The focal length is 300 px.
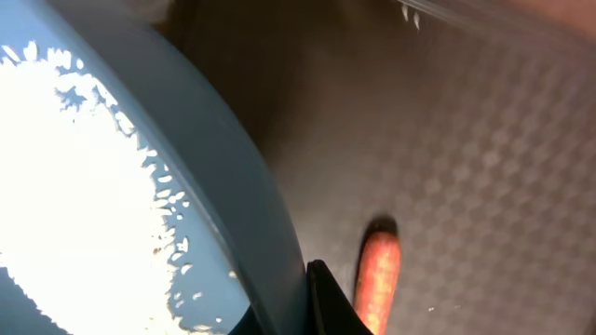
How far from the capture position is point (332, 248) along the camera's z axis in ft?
0.788

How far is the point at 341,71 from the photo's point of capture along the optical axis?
0.223 metres

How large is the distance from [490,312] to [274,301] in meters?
0.266

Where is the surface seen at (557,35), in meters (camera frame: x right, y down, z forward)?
(0.189, -0.097, 0.220)

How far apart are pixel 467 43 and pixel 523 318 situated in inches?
9.02

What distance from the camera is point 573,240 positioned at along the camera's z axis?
0.242 m

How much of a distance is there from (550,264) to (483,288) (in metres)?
0.057

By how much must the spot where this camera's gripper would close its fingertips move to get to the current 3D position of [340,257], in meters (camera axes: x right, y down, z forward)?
(0.033, 0.037, 0.146)

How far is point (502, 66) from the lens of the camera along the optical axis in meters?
0.223

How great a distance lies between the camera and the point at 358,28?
0.219 meters

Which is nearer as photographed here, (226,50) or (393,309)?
(226,50)

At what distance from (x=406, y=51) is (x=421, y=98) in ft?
0.117

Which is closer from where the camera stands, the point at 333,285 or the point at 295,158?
the point at 333,285

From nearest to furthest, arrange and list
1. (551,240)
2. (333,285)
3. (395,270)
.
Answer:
(333,285), (395,270), (551,240)

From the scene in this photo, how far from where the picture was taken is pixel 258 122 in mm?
227

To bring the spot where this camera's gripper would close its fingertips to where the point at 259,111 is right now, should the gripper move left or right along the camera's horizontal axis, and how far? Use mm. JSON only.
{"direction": "left", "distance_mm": 30}

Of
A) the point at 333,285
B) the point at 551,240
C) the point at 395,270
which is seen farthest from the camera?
the point at 551,240

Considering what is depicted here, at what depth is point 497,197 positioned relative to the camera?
0.775 ft

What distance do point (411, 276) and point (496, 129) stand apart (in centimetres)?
13.3

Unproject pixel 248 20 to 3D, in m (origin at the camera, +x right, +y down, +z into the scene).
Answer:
(-0.038, -0.106, 0.218)

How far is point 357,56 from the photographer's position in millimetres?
221

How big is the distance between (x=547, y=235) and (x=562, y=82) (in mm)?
120

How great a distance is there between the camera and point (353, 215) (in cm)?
23.7

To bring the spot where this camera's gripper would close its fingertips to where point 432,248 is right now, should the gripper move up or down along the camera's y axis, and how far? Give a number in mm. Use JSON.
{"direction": "down", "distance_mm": 31}

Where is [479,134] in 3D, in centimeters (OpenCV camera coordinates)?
(13.6, -2.6, 22.9)

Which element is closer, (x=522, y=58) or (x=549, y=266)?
(x=522, y=58)

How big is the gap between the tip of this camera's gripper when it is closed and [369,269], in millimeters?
143
